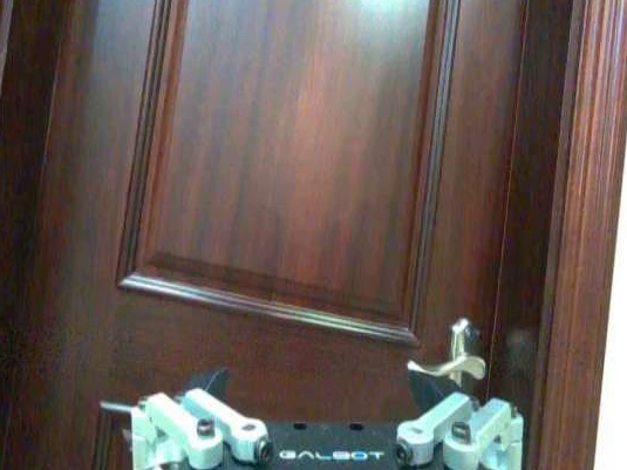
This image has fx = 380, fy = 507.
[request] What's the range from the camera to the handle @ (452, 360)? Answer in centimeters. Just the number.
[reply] 55.9
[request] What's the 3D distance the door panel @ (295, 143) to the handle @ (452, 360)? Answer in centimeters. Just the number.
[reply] 32.9
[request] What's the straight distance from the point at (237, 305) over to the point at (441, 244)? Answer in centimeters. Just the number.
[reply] 31.0
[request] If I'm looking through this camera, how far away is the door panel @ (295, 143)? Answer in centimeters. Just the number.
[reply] 56.0
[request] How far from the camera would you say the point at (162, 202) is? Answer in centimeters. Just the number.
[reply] 52.5
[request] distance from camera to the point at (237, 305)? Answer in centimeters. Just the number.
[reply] 53.2
